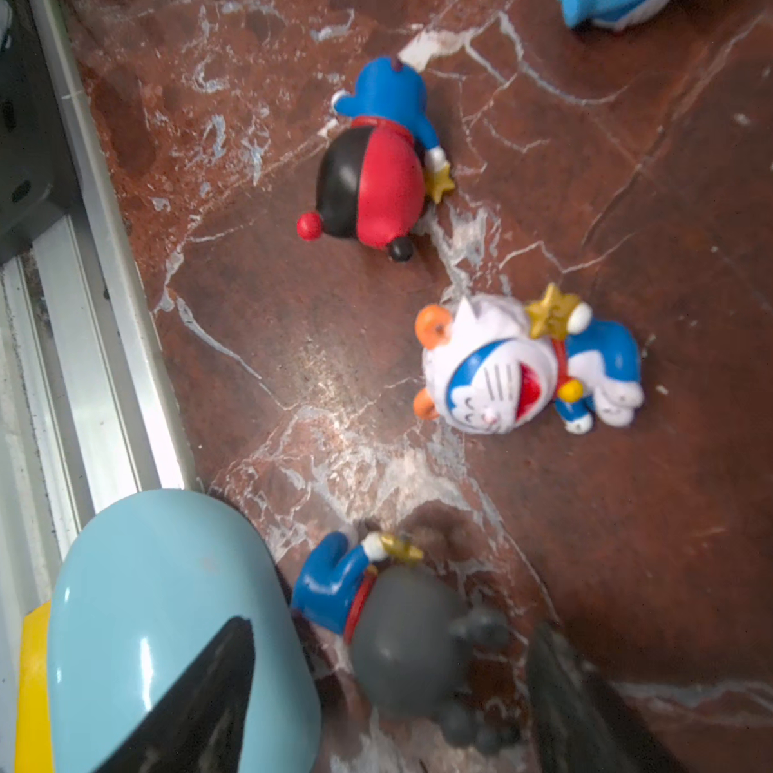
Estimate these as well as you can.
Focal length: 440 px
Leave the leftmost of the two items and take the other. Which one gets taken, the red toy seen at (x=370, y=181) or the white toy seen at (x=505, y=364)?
The white toy.
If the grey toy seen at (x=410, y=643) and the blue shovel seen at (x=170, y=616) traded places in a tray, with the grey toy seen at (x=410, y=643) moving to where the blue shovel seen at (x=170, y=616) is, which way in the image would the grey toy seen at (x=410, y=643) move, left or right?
Left.
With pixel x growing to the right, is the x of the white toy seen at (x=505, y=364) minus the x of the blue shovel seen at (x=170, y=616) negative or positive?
Positive.
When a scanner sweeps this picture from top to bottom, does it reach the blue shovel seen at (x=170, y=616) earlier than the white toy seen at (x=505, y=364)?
No.
